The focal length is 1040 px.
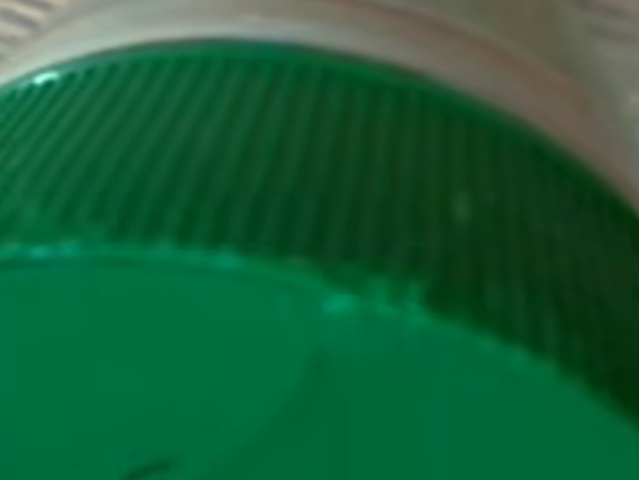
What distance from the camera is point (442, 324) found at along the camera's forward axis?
5.2 centimetres

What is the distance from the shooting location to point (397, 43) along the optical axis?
7.5 centimetres

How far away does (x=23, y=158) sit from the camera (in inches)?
2.34

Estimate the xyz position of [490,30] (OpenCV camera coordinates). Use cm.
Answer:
(1.4, -1.8, 8.8)

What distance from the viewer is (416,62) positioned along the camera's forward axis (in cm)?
7.3

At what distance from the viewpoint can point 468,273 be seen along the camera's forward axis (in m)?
0.055

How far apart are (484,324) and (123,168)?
0.069 feet

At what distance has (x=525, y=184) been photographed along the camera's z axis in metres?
0.066

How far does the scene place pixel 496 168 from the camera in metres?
0.066

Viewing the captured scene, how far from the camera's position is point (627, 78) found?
0.416 ft

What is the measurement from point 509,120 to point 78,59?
31 mm

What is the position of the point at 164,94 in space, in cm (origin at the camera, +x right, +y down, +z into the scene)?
(-1.0, -0.9, 6.5)

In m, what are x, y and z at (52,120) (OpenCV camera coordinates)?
(-0.017, -0.008, 0.064)

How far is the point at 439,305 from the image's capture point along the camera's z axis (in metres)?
0.052
